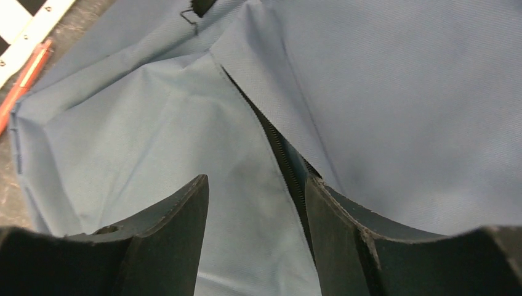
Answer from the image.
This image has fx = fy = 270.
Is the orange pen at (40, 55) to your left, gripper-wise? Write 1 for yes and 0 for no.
1
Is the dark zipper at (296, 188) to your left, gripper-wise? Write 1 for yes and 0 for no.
0
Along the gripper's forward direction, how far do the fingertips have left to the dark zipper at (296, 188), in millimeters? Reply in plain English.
The along-axis distance from the fingertips to the dark zipper at (296, 188) works out to 15 millimeters.
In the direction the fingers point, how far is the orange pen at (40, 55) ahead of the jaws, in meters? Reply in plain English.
The approach depth from the fingertips to the orange pen at (40, 55) is about 0.155 meters.
